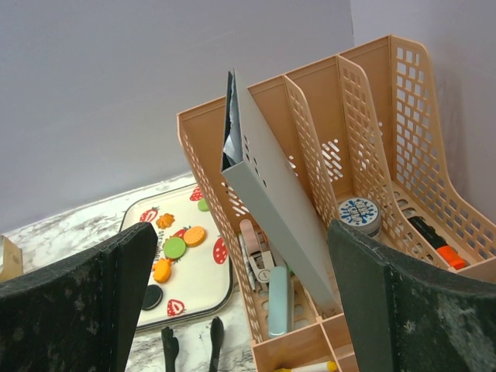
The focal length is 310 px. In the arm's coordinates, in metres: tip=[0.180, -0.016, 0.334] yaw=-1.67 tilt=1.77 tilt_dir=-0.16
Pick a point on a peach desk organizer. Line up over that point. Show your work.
Peach desk organizer: pixel (355, 111)
Spot straight below the gripper: below the image
Gap right in the image ≈ 0.129 m
Gap up in the image ≈ 0.304 m
Image right, in the arm's axes = (cos(yaw), sin(yaw)) = (cos(-1.67), sin(-1.67)) = (-0.099, -0.995)
Image up, in the arm's axes = (-sin(yaw), cos(yaw)) = (0.995, -0.099)
Move = gap right × image right + gap up × image up = 0.129 × (-0.099, -0.995) + 0.304 × (0.995, -0.099) = (0.290, -0.158) m
New position = tip + move = (0.180, -0.016) + (0.290, -0.158) = (0.470, -0.174) m
Length of the move = √(0.290² + (-0.158)²) = 0.330 m
Lined up already (within 0.02 m)? 0.330 ≥ 0.02, so no
